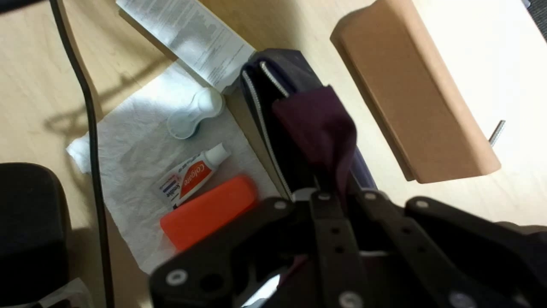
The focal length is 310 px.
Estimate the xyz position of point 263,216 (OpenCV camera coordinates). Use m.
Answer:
(-0.004, 0.023, 0.114)

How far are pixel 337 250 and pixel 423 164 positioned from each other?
0.738 ft

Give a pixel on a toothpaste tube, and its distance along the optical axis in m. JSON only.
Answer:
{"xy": [192, 175], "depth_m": 0.322}

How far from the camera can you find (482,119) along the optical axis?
0.295m

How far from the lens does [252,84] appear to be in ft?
0.617

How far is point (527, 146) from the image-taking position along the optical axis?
29.4cm

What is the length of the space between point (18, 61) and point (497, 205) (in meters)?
0.523

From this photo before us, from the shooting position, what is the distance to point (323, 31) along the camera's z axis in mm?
302

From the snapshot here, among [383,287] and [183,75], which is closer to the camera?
[383,287]

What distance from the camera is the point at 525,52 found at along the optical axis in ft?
0.928

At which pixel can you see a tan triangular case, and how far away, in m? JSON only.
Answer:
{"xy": [421, 102], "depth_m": 0.255}

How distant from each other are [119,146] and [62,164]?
0.077 meters

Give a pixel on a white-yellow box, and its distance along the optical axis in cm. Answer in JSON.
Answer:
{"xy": [192, 39], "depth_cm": 28.4}

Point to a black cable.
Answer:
(92, 146)

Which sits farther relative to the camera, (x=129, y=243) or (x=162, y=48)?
(x=129, y=243)

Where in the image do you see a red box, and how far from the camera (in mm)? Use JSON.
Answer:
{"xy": [209, 211], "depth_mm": 322}

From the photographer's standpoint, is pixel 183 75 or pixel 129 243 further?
pixel 129 243

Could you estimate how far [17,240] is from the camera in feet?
1.067

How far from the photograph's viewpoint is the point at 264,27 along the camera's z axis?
0.307m

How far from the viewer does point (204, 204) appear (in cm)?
32.1

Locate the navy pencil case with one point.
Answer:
[295, 69]

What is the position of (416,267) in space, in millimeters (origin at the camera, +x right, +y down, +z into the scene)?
(38, 30, 84)

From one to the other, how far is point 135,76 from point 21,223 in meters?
0.195
